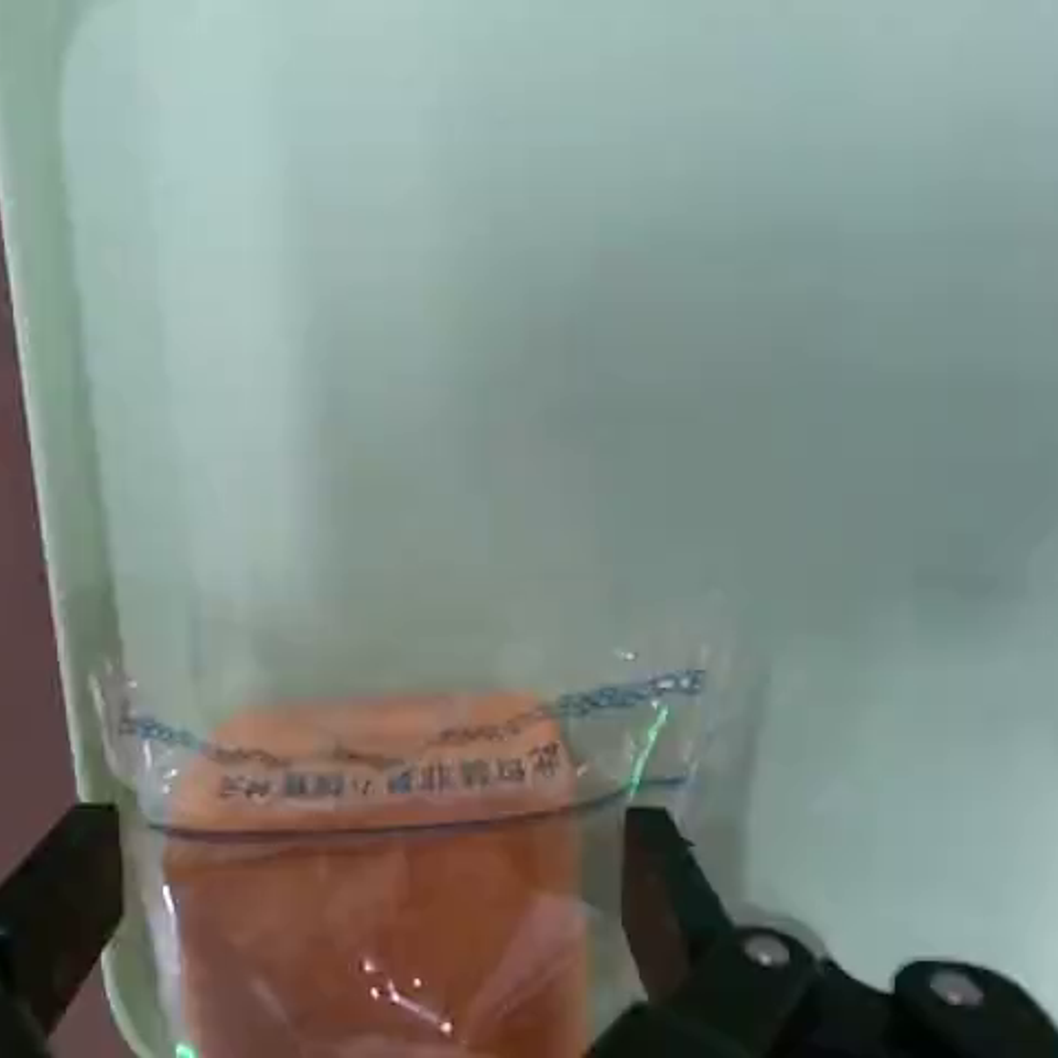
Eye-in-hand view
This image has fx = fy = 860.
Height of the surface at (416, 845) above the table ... 3cm
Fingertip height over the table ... 3cm
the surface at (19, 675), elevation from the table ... 0cm
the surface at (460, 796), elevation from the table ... 3cm
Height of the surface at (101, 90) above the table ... 0cm
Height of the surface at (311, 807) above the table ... 3cm
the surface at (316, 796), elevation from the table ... 3cm
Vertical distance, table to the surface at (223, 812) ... 3cm
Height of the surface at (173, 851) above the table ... 3cm
